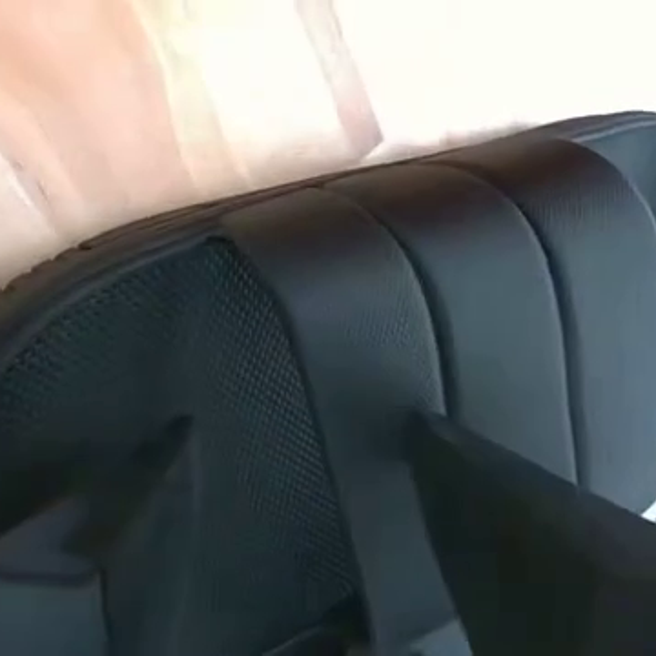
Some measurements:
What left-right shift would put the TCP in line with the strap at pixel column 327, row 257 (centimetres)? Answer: 0.1 centimeters right
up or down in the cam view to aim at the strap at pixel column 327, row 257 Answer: up
